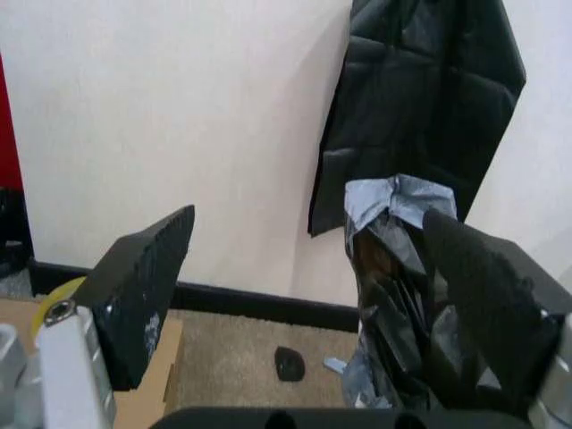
Of the two, the point at x=123, y=302 and the point at x=515, y=220, which one is farther back?
1: the point at x=515, y=220 2: the point at x=123, y=302
1
How far from the camera would you say the point at x=196, y=31 is?
1: 52mm 2: 426mm 3: 104mm 4: 211mm
2
For the point at x=519, y=189 and the point at x=420, y=72, whose distance to the camera is larger?
1: the point at x=519, y=189 2: the point at x=420, y=72
1
What's the range from the camera to the point at x=252, y=342?
1: 393mm 2: 1350mm 3: 894mm 4: 592mm
4
What's the distance from my viewpoint to the point at x=426, y=127?
1: 1510mm 2: 853mm 3: 482mm 4: 2674mm
3
